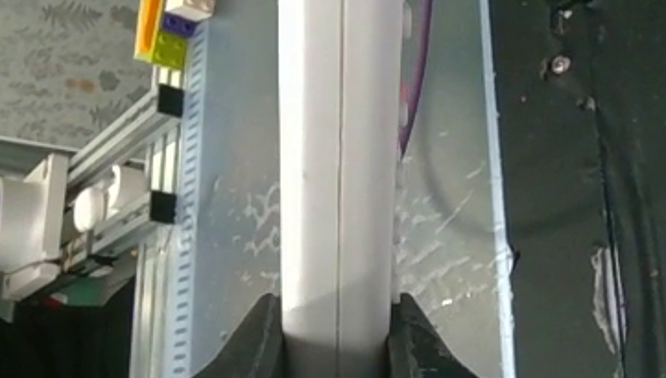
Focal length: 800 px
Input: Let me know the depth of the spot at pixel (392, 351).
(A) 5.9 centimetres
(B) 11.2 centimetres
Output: B
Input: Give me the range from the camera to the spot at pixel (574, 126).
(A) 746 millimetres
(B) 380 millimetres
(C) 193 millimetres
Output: B
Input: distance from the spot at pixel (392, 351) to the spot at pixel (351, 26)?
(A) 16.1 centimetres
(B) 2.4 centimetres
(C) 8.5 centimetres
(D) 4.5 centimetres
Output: D
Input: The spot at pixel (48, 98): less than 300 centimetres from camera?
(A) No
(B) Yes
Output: B
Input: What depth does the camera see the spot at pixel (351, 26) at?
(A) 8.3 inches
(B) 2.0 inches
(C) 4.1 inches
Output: C
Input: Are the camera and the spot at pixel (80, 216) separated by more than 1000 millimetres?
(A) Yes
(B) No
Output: B
